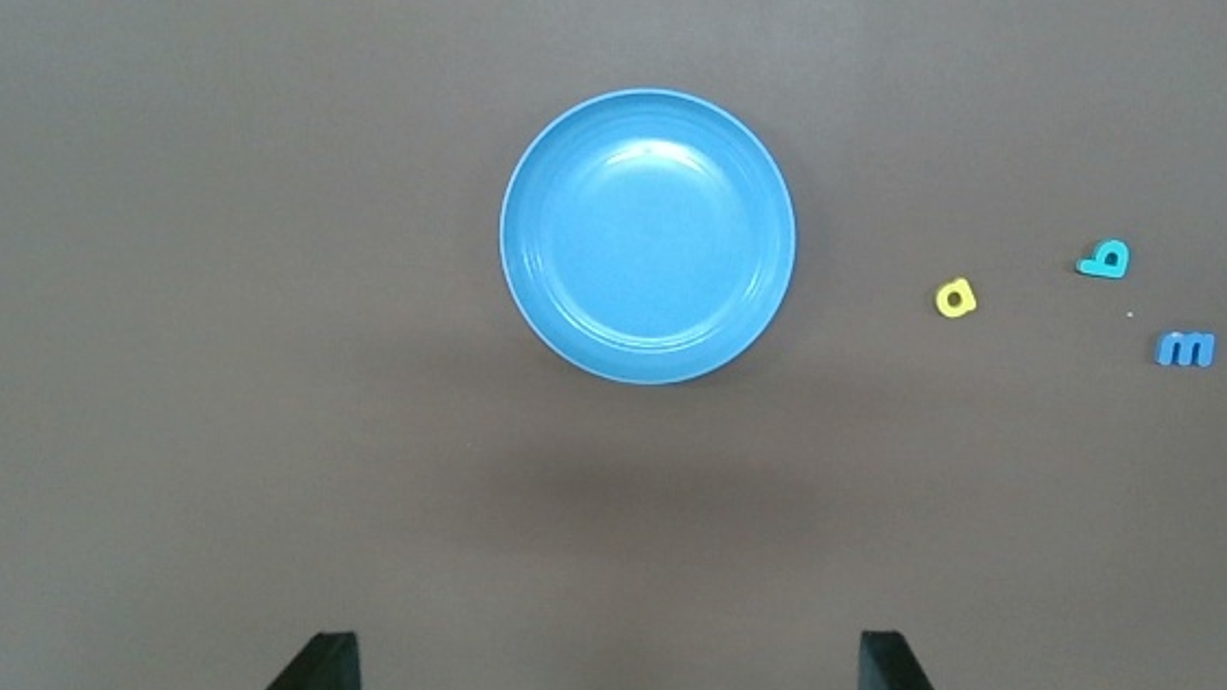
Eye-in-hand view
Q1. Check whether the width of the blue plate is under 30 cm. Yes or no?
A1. yes

